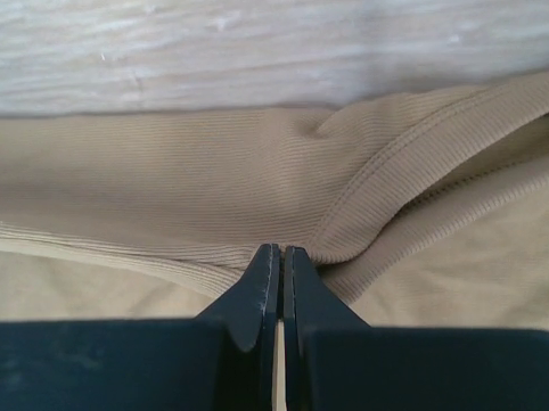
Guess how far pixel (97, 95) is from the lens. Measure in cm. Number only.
24.0
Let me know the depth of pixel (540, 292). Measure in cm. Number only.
18.5
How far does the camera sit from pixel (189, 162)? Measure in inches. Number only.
8.9
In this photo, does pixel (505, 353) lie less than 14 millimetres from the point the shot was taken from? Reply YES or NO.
NO
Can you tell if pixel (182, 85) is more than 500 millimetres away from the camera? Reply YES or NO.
NO
